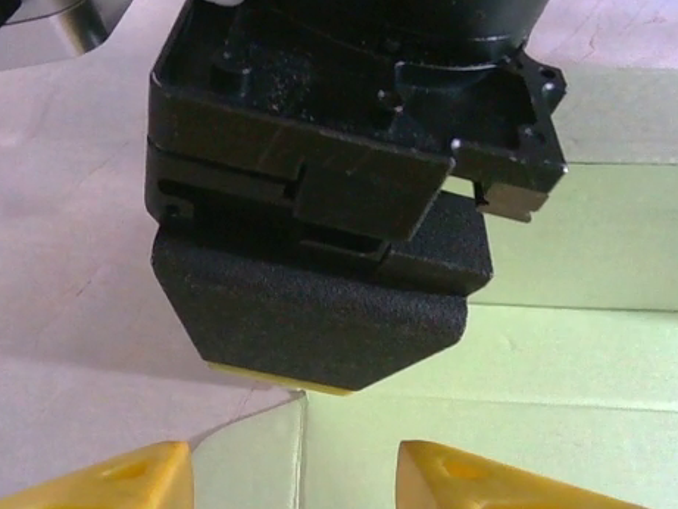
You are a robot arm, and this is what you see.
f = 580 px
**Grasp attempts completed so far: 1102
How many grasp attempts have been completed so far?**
So far, 1102 grasp attempts have been completed.

**From where this photo was taken, how far away is the spot at x=591, y=386? Tell me briefly.**
0.204 metres.

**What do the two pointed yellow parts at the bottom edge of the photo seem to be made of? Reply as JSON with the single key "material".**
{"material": "plastic"}

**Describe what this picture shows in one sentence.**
A black mechanical device with a yellow-edged tip is seen above a pale surface and light greenish panels, with two yellow gripper fingers poking in at the bottom.

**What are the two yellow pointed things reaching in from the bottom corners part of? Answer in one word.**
Gripper

